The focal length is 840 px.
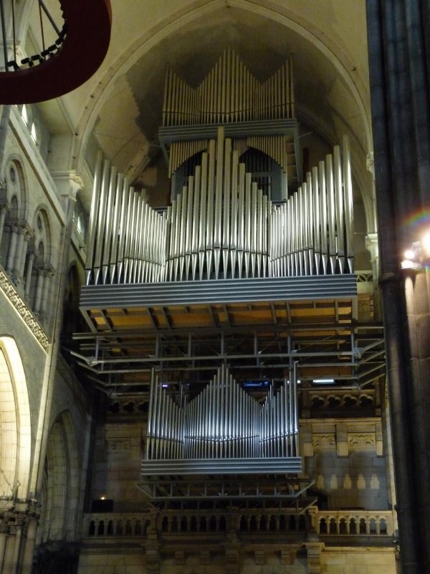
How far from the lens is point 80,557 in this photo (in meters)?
21.7

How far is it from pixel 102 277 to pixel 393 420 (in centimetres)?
1044

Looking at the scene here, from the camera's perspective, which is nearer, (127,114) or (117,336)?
(117,336)

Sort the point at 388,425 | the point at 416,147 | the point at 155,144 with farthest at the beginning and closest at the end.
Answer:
the point at 155,144 > the point at 388,425 > the point at 416,147

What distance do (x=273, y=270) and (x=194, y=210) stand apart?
276 centimetres

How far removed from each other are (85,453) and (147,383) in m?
2.92

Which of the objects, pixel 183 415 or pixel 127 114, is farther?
pixel 127 114

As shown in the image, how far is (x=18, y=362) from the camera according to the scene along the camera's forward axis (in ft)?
58.3

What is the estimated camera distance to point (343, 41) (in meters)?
22.5

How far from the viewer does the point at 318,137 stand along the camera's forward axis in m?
26.9

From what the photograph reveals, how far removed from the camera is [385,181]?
41.2 ft

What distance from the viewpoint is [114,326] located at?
67.3 ft

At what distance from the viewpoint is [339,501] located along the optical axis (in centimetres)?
2212

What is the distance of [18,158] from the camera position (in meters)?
18.2

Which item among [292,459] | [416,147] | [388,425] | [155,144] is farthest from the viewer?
[155,144]

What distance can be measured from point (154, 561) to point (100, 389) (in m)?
4.53

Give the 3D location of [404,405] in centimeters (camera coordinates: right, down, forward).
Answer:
(252, 158, 1120)

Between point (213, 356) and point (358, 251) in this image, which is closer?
point (213, 356)

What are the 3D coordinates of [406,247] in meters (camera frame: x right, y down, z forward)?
(2.72, -0.57, 11.97)

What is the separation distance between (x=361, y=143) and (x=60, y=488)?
42.2 feet

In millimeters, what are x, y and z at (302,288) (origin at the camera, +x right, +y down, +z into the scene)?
(1974, 24, 18938)

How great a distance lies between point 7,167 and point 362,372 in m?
9.90

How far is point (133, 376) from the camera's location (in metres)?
23.4
